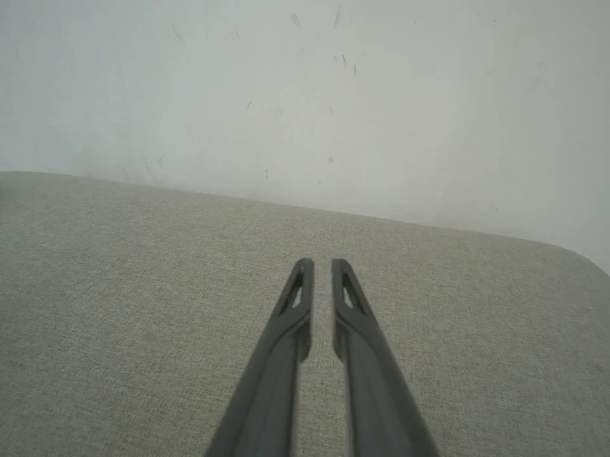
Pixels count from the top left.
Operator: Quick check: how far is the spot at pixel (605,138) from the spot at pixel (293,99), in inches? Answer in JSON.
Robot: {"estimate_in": 19.9}
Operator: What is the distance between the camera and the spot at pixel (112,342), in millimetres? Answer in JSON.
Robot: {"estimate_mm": 263}
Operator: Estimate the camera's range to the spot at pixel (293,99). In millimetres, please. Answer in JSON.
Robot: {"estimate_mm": 531}
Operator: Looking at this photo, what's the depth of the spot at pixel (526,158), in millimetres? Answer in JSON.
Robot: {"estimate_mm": 496}
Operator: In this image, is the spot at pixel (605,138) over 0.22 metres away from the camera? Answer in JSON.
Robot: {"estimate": true}
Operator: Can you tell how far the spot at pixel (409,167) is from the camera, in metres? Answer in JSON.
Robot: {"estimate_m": 0.550}
